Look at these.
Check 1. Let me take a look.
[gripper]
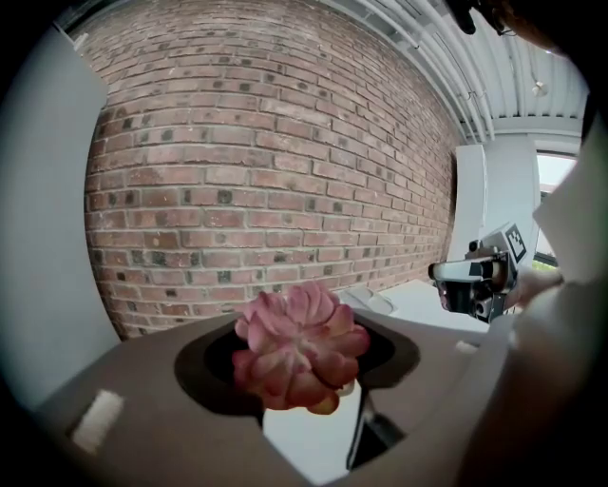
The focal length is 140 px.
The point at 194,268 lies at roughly 0.356 m from the camera.
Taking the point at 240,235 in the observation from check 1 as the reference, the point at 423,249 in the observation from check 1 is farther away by 0.463 m.
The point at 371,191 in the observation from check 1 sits 0.541 m from the camera.
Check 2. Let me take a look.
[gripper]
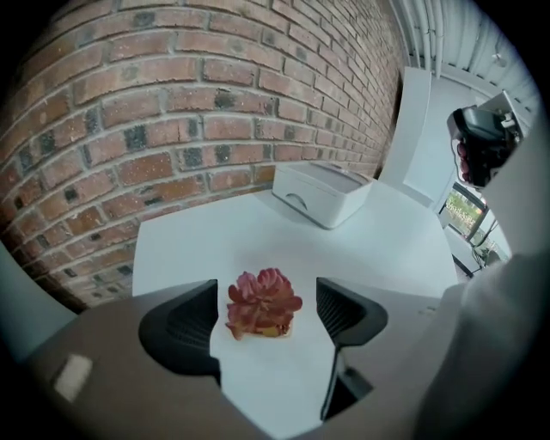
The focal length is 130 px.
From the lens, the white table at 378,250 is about 0.223 m away.
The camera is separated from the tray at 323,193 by 0.238 m.
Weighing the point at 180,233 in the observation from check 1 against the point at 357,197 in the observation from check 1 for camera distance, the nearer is the point at 180,233 in the observation from check 1.
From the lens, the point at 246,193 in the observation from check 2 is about 0.358 m away.
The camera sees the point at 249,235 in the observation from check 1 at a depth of 0.400 m.
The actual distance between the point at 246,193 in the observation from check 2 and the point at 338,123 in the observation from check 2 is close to 0.471 m.
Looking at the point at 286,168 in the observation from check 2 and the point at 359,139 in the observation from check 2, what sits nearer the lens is the point at 286,168 in the observation from check 2.
